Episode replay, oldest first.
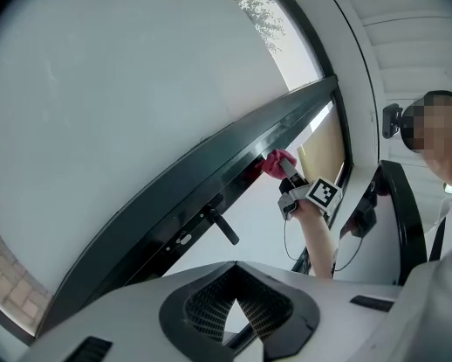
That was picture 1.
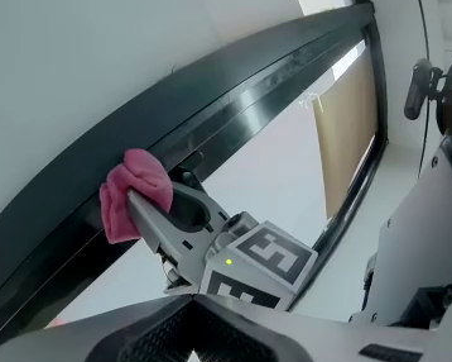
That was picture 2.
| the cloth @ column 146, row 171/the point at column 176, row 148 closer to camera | the cloth @ column 146, row 171 |
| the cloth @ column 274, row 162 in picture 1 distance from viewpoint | 372 mm |
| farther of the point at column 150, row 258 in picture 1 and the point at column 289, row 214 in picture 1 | the point at column 289, row 214 in picture 1 |
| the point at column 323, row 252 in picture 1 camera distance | 259 mm |
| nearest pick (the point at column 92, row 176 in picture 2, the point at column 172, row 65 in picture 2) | the point at column 92, row 176 in picture 2 |
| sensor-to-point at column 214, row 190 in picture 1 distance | 291 mm |
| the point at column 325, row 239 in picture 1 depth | 265 mm |
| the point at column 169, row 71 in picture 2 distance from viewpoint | 275 mm |
